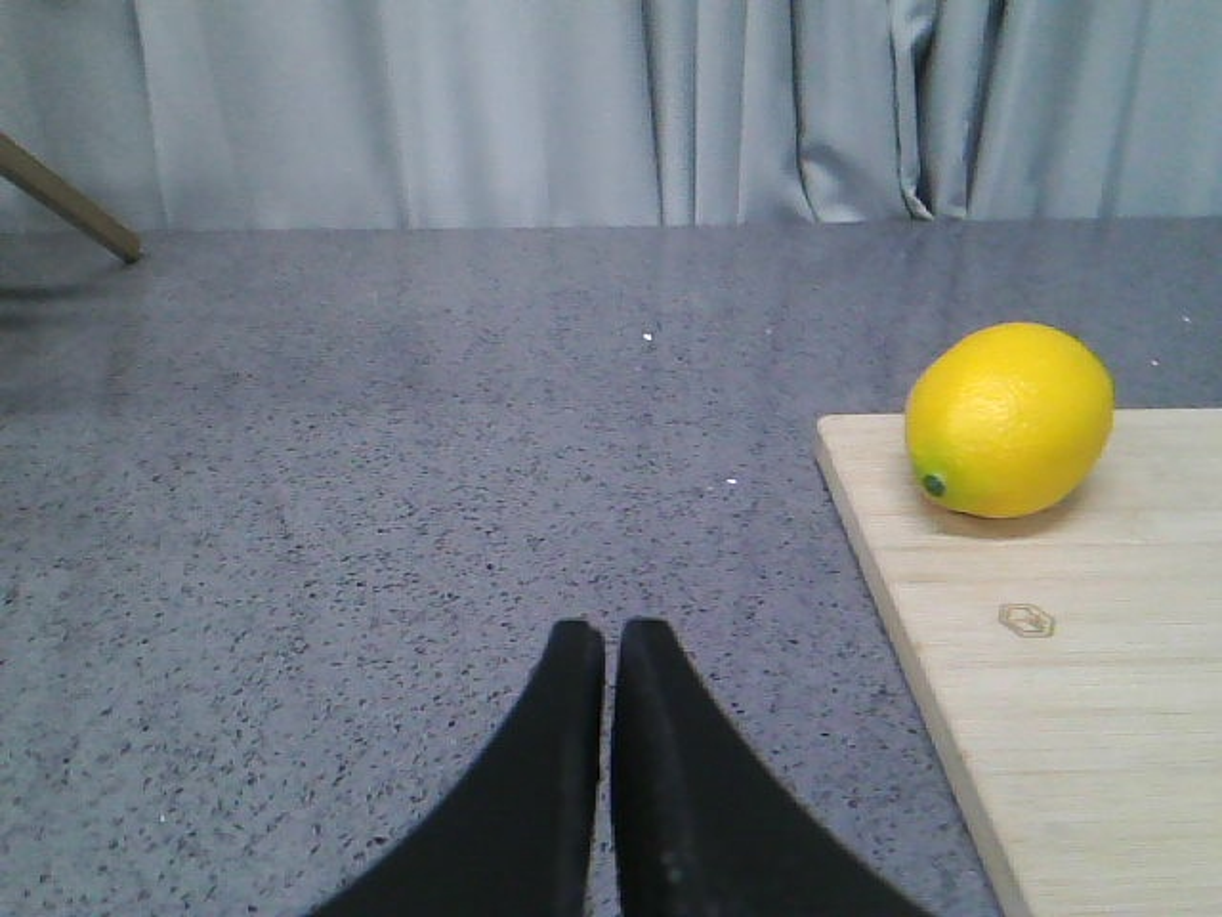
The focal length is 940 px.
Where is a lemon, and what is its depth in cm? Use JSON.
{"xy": [1007, 415], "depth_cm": 32.7}
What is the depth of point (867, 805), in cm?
27.0
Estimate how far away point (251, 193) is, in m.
0.71
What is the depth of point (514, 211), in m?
0.73
